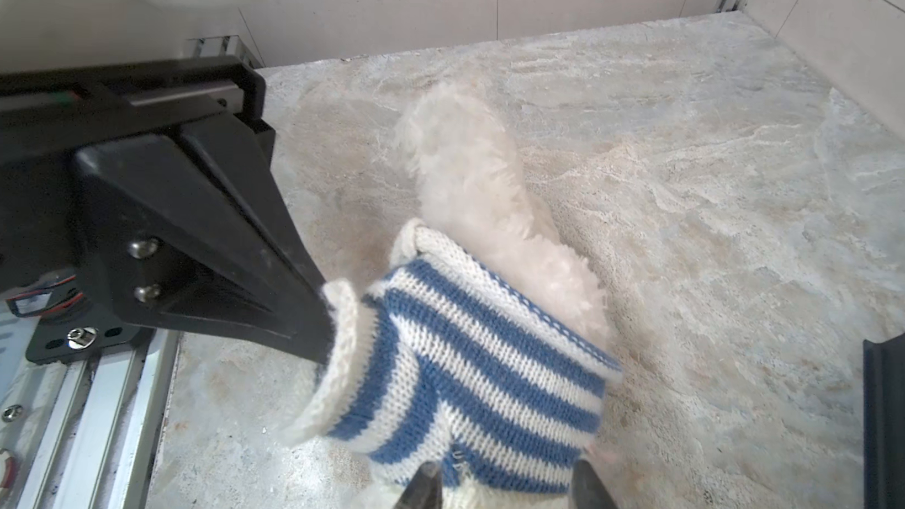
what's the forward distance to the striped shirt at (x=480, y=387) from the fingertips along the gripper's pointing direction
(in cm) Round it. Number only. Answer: 3
